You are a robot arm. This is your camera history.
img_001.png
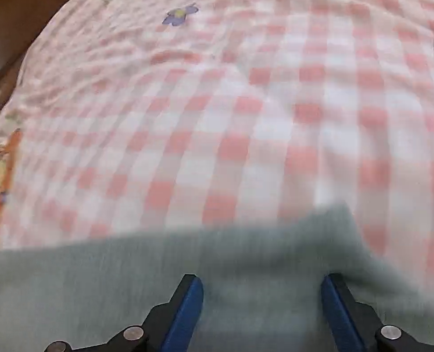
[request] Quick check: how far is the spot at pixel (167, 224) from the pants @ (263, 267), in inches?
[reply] About 2.4 inches.
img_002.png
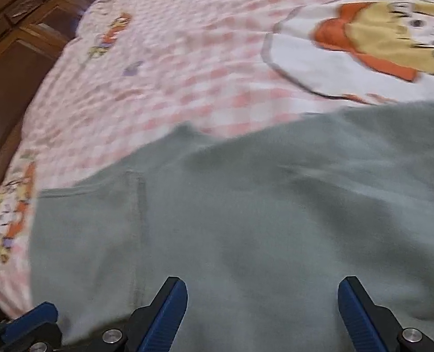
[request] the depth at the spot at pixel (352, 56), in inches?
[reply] About 8.7 inches.
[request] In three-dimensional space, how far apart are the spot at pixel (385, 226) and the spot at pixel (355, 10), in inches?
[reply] About 11.6 inches.
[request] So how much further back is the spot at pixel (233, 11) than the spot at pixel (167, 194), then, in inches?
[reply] About 8.0 inches.
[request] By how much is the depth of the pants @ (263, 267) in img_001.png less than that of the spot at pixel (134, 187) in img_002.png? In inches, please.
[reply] 5.5 inches.
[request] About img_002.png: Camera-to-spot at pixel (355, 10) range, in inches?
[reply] About 10.5 inches.
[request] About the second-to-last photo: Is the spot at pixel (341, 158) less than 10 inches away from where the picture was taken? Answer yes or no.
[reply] Yes.
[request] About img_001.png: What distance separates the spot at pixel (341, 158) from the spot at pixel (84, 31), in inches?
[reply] About 21.1 inches.
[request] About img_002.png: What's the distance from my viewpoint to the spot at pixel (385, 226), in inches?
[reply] About 4.4 inches.
